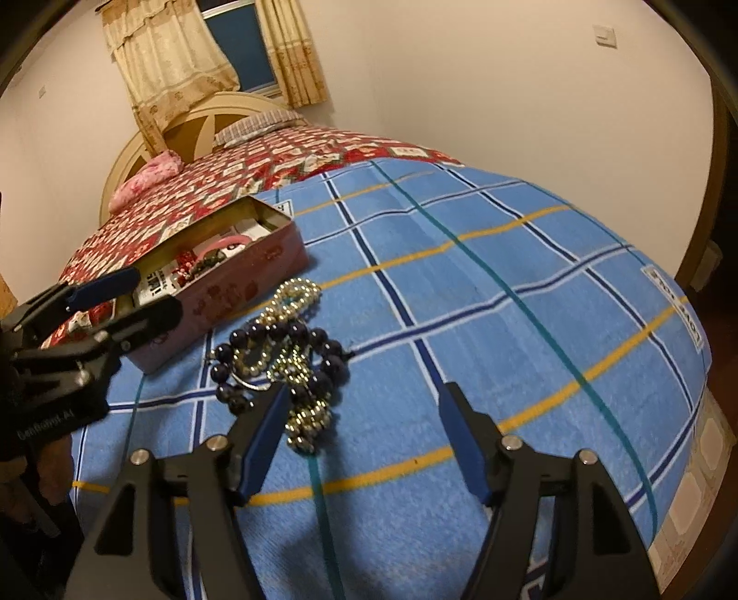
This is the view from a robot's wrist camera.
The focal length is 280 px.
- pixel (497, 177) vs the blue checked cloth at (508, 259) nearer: the blue checked cloth at (508, 259)
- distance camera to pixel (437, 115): 1368 mm
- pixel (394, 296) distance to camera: 205 mm
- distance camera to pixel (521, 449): 67 mm
